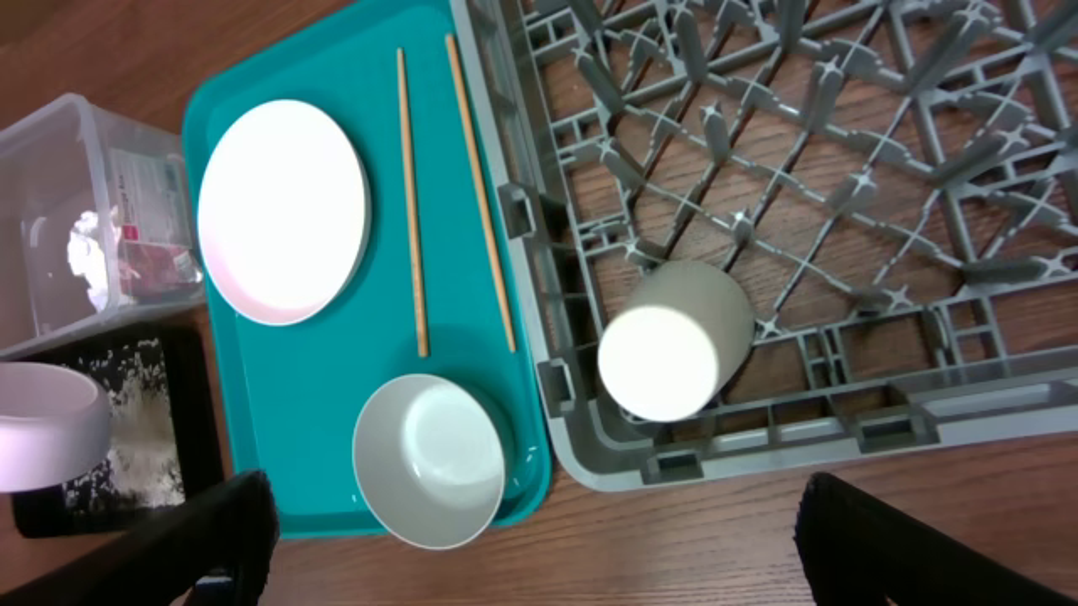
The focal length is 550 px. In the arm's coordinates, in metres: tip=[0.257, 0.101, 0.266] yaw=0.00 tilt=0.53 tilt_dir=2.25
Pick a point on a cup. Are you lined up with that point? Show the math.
Cup: pixel (676, 344)
Going straight down, the gripper lands at: (662, 369)
Error right in the picture ~ 0.007 m
Error up in the picture ~ 0.012 m
Picture right, in the arm's axes = (cos(yaw), sin(yaw)) = (cos(0.00), sin(0.00)) = (1.000, 0.000)
Picture up, in the arm's axes = (-sin(yaw), cos(yaw)) = (0.000, 1.000)
Move = error right * picture right + error up * picture up = 0.007 * (1.000, 0.000) + 0.012 * (0.000, 1.000) = (0.007, 0.012) m
New position = tip + move = (0.257, 0.101) + (0.007, 0.012) = (0.264, 0.113) m
Length of the move = sqrt(0.007**2 + 0.012**2) = 0.014 m
Lined up (within 0.02 m)? 0.014 < 0.02, so yes
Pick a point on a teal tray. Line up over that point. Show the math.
Teal tray: pixel (305, 371)
Going straight down, the gripper lands at: (662, 369)
Error right in the picture ~ -0.316 m
Error up in the picture ~ -0.034 m
Picture right, in the arm's axes = (cos(yaw), sin(yaw)) = (cos(0.00), sin(0.00)) = (1.000, 0.000)
Picture up, in the arm's axes = (-sin(yaw), cos(yaw)) = (0.000, 1.000)
Move = error right * picture right + error up * picture up = -0.316 * (1.000, 0.000) + (-0.034) * (0.000, 1.000) = (-0.316, -0.034) m
New position = tip + move = (0.257, 0.101) + (-0.316, -0.034) = (-0.059, 0.067) m
Length of the move = sqrt((-0.316)**2 + (-0.034)**2) = 0.318 m
Already lined up (within 0.02 m)? 0.318 >= 0.02, so no
